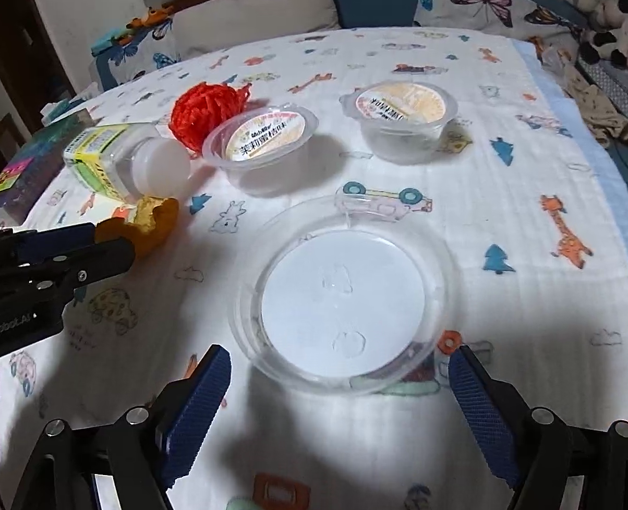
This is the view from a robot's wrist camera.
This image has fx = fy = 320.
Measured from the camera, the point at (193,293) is 162 mm away.
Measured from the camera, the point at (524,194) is 159 mm away.
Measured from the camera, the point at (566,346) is 105 mm away.
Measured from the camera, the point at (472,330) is 122 mm away.
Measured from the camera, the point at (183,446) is 71 mm away.
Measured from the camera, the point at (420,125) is 170 mm away.
